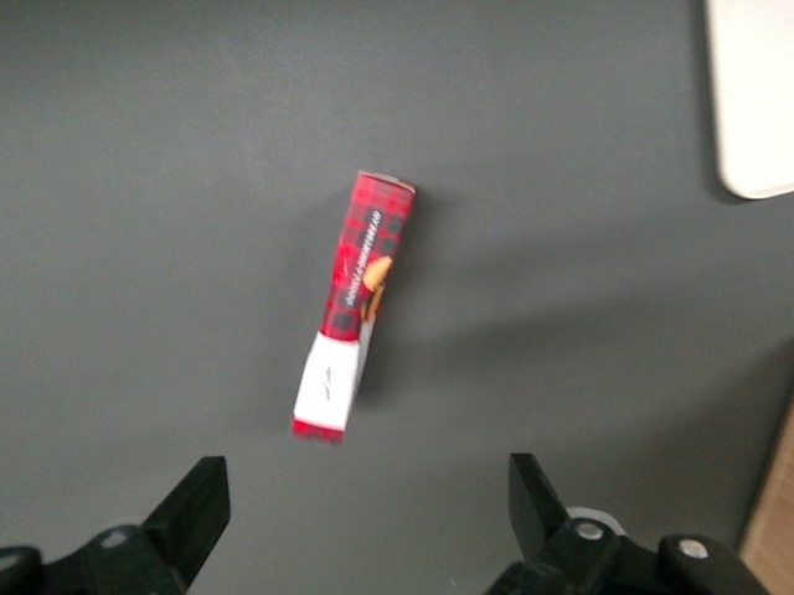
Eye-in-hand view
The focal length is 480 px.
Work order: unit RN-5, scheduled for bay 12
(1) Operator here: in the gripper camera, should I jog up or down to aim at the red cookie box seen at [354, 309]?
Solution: Up.
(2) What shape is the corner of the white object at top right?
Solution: Rounded
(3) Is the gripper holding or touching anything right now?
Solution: No, the fingers are apart with nothing between them.
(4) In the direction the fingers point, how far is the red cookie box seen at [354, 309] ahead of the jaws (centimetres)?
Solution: 18.6 cm.
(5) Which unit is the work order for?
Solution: RN-5
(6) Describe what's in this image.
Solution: A slim red plaid and white package lies on a dark grey surface in front of two black gripper fingers, with a white object at the upper right and a wood-coloured one at the lower right.
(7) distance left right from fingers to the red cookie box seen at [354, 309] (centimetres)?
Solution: Left by 2.0 cm.
